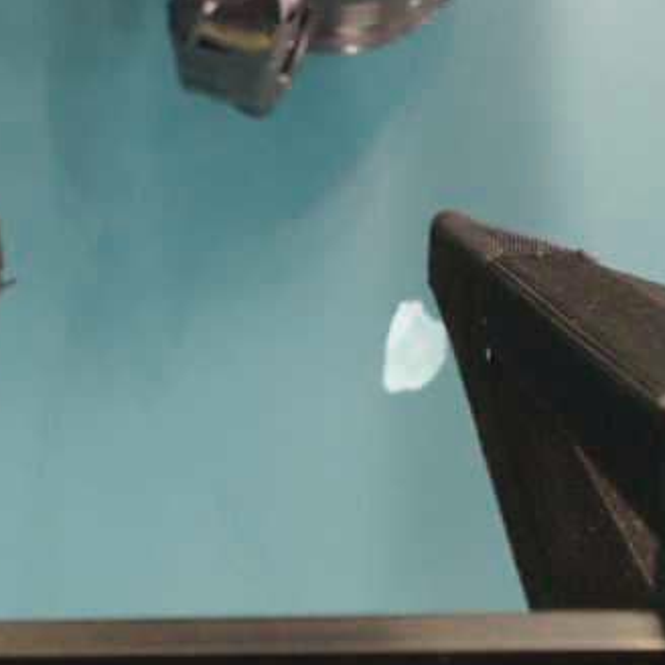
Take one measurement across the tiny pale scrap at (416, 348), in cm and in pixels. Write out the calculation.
Physical size ≈ 1.9 cm
Edge pixels: (416, 299), (416, 392)
Size in the image = 392 − 299 = 93 px
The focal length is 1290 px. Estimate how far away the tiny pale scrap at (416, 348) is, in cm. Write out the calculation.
Depth = focal length × physical size ÷ size in the image = 1290 × 1.9 ÷ 93 = 26.4 cm
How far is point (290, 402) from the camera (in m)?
0.26
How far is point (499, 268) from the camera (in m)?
0.14
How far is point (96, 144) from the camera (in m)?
0.28
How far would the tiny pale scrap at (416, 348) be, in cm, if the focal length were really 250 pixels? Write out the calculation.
Depth = focal length × physical size ÷ size in the image = 250 × 1.9 ÷ 93 = 5.1 cm
